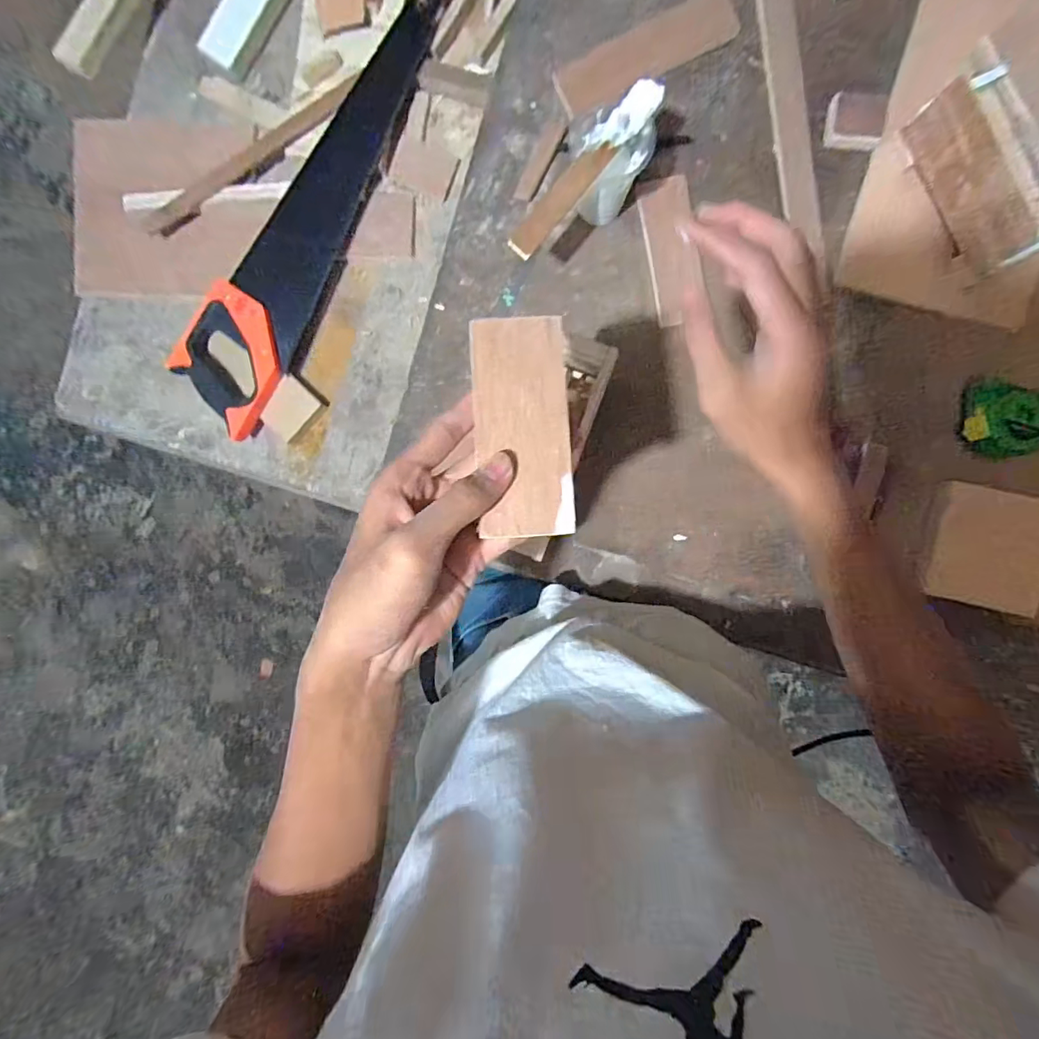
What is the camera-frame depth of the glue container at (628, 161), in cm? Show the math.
Edges: (654, 80), (577, 214)
Physical size across the line of sight ~ 14.5 cm
Size in the image = sqrt((654 - 577)**2 + (214 - 80)**2) = 155 px
Focal length ~ 500 px
Distance = focal length * physical size / size in the image = 500 * 14.5 / 155 = 46.8 cm
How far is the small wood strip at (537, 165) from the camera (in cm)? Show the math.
Edges: (560, 119), (520, 201)
Physical size across the line of sight ~ 9.5 cm
Size in the image = sqrt((560 - 520)**2 + (201 - 119)**2) = 91 px
Distance = focal length * physical size / size in the image = 500 * 9.5 / 91 = 52.2 cm
